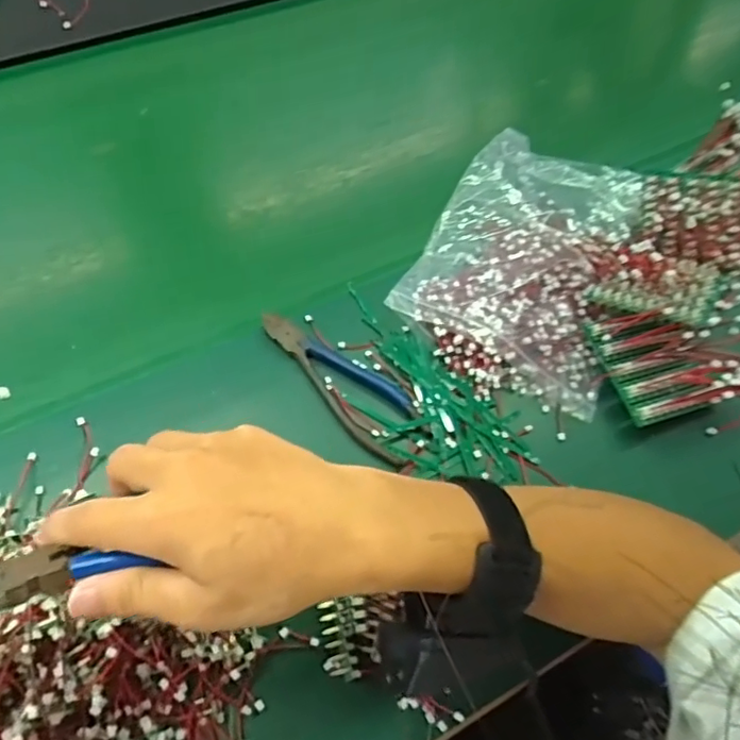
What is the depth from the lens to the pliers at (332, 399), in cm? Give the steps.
Opposite edges: (265, 332), (409, 464)
Physical size across the line of sight ≈ 13.9 cm
Apparent size = sqrt((409 - 265)^2 + (464 - 332)^2) = 195 px
Focal length ≈ 610 px
Depth = focal length * physical size / apparent size = 610 * 13.9 / 195 = 43.5 cm
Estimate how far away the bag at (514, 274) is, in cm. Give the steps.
Opposite edges: (628, 170), (523, 394)
Physical size across the line of sight ≈ 20.0 cm
Apparent size = sqrt((628 - 523)^2 + (394 - 170)^2) = 247 px
Depth = focal length * physical size / apparent size = 610 * 20.0 / 247 = 49.4 cm
